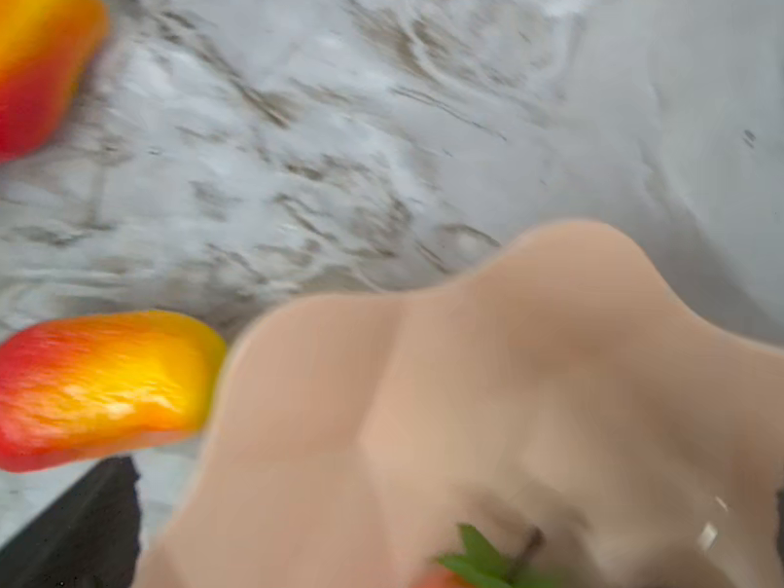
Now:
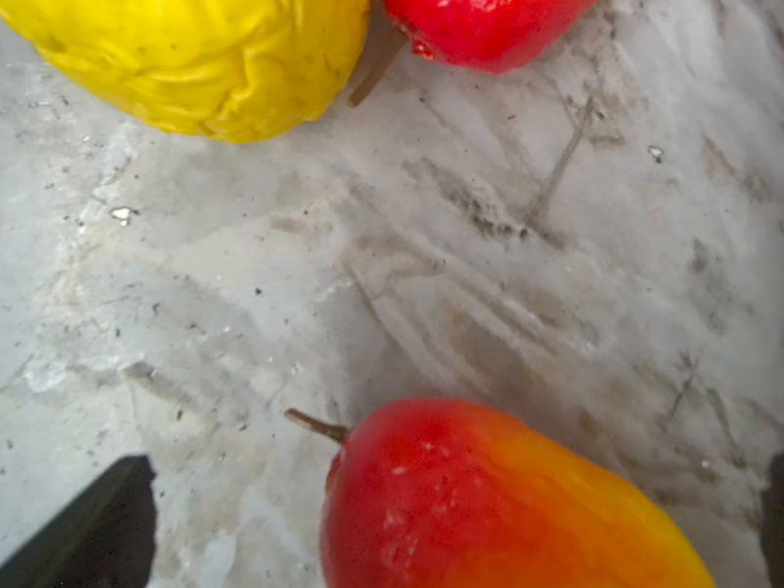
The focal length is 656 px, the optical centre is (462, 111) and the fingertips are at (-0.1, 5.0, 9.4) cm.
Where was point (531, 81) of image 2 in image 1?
[63, 154]
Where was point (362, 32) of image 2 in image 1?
out of view
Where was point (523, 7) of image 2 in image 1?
out of view
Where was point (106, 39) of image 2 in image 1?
out of view
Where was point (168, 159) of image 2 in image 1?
out of view
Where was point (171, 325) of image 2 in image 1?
out of view
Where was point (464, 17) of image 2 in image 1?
out of view
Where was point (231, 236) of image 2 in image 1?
out of view
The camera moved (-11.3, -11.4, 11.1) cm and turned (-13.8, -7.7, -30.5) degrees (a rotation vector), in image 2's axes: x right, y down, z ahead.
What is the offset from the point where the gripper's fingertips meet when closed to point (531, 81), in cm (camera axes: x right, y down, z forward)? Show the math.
In image 1: (63, 154)
Lens distortion: small
Without the rotation = (63, 154) rotated by (13.8, 7.7, 30.5) degrees = (229, -180)
Shift in x = 229 - 531 = -302 px
Pixels from centre = 229 - 462 = -233 px
Depth = (focal length × move right - pixels from centre × move ahead) / shift = (656 × (-11.3) - (-233) × 11.1) / (-302) = (-7412.8 - (-2586.3)) / (-302) = -4826.5 / (-302) = 16.0 cm
Right of the camera = (x - centre x) × depth / focal length = (531 - 462) × 16.0 / 656 = 1.7 cm
Down from the camera = (y - centre y) × depth / focal length = (81 - 111) × 16.0 / 656 = -0.7 cm
Offset = (right, down, depth) - fingertips = (1.7, -0.7, 16.0) - (-0.1, 5.0, 9.4) = (1.8, -5.7, 6.6) cm
Between the fingers? no
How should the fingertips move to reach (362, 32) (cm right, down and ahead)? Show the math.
In image 1: out of view, so can't triangulate
Depth ≈ 13.1 cm
Right of the camera = (x - centre x) × depth / focal length = (362 - 462) × 13.1 / 656 = -2.0 cm
Down from the camera = (y - centre y) × depth / focal length = (32 - 111) × 13.1 / 656 = -1.6 cm
Offset = (right, down, depth) - fingertips = (-2.0, -1.6, 13.1) - (-0.1, 5.0, 9.4) = (-1.9, -6.6, 3.7) cm
Between the fingers? no
